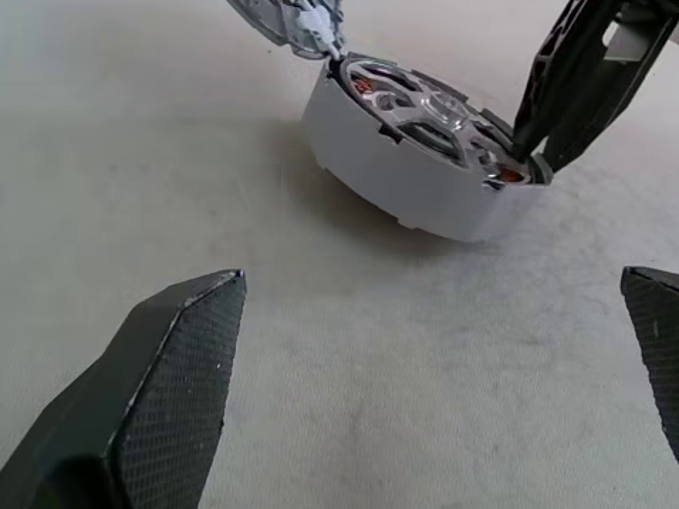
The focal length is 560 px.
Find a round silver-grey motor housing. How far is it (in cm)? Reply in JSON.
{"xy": [402, 137], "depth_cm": 17.8}
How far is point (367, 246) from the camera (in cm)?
19.7
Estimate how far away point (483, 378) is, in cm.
17.3
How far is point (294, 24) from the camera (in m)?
0.189
